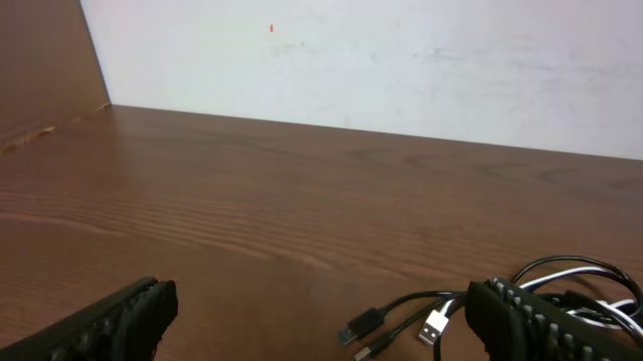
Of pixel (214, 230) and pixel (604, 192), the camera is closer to pixel (214, 230).
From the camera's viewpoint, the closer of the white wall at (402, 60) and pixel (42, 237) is pixel (42, 237).
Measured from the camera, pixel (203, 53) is 23.1 inches away.
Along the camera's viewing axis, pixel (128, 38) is 23.3 inches out.
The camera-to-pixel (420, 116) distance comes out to 22.7 inches.
